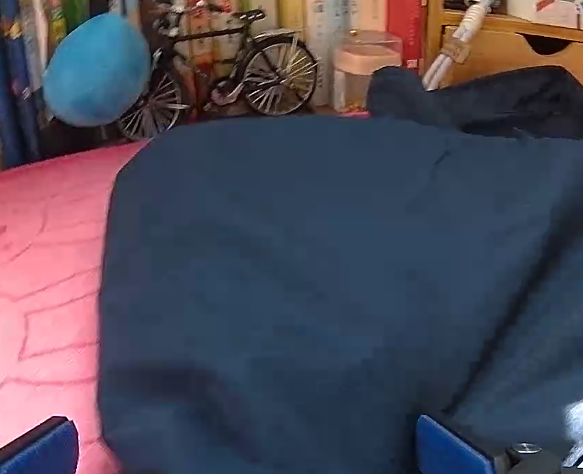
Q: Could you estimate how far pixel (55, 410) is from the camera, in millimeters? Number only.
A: 163
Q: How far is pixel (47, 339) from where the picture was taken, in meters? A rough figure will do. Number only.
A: 0.19
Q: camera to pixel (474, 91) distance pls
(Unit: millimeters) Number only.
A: 365
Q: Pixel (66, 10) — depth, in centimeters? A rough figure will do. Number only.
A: 31
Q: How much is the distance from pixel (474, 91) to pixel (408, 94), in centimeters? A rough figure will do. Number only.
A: 9
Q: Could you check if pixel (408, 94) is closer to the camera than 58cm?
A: yes
